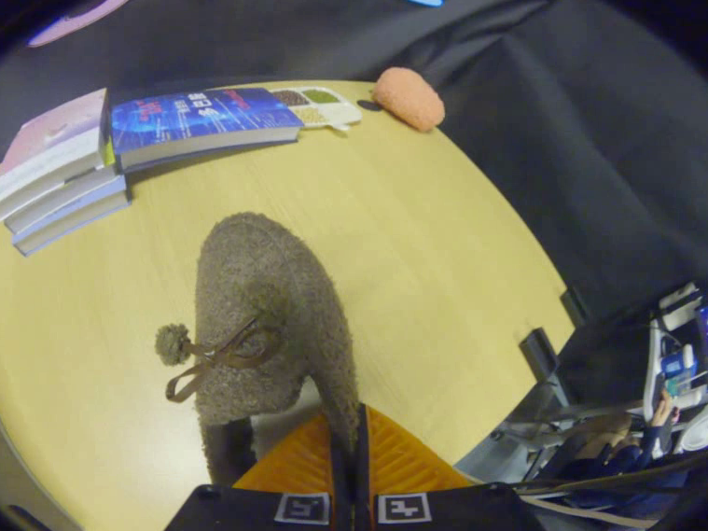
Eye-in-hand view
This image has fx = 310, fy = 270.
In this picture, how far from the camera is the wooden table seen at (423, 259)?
0.385 meters
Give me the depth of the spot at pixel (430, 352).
0.313 meters
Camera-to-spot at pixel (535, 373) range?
0.341 meters
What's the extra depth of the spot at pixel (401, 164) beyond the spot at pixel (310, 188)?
0.100 meters
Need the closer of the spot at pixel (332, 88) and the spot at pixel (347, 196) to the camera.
the spot at pixel (347, 196)
